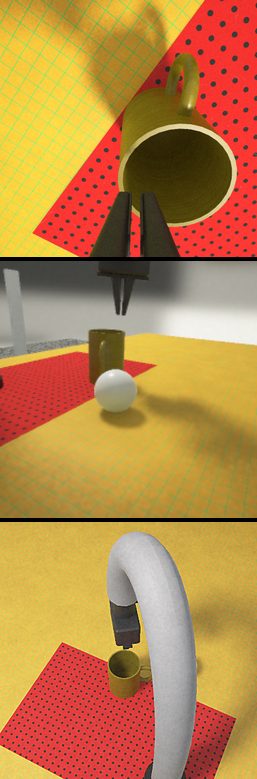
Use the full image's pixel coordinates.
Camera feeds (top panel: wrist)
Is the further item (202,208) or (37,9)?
(37,9)

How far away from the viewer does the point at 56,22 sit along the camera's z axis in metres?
0.221

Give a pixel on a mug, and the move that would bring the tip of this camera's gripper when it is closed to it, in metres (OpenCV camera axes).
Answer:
(175, 155), offset (0.044, -0.009, 0.129)

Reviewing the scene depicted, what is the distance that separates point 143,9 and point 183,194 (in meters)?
0.160

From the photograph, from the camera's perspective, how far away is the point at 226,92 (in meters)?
0.241

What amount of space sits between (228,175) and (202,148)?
0.056 meters

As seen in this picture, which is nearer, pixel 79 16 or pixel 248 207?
pixel 79 16

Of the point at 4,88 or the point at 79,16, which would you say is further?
the point at 4,88

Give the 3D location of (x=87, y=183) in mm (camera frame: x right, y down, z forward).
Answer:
(-47, 61, 279)

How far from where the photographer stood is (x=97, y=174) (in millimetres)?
275

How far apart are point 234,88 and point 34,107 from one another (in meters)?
0.199

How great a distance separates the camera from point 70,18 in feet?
0.720

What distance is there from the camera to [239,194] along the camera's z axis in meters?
0.283

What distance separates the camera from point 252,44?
0.738 ft

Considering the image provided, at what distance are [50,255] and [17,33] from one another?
264 mm

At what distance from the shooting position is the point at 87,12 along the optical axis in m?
0.218

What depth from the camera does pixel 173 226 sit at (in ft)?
0.549

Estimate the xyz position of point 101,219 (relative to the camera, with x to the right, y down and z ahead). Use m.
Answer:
(-0.032, 0.108, 0.296)
